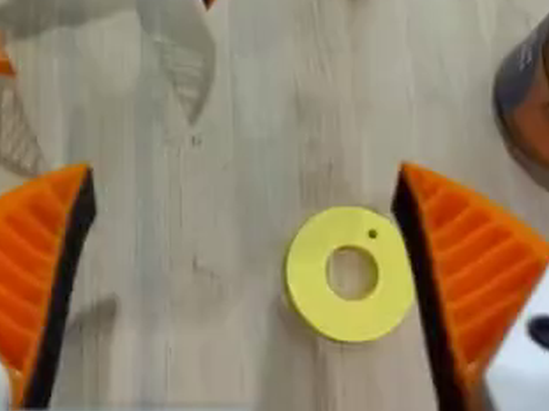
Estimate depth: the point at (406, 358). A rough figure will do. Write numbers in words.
forty-five centimetres

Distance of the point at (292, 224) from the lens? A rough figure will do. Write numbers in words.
forty-five centimetres

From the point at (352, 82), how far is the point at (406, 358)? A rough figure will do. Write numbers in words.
twenty centimetres

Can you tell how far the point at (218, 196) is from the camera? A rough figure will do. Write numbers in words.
forty-four centimetres

